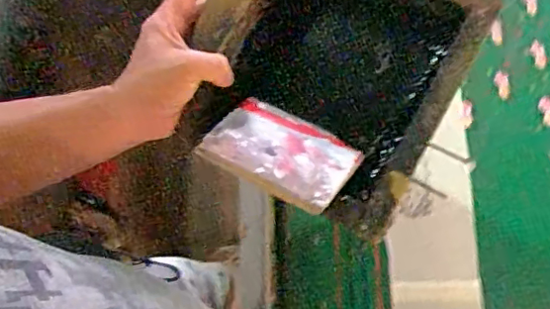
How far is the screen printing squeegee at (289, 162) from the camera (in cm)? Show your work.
Edge pixels: (220, 121), (343, 186)
Actual size ≈ 12.7 cm
Size in pixels = √((343 - 220)² + (186 - 121)²) = 139 px
Focal length ≈ 570 px
Distance = focal length · actual size / size in pixels = 570 · 12.7 / 139 = 52.1 cm
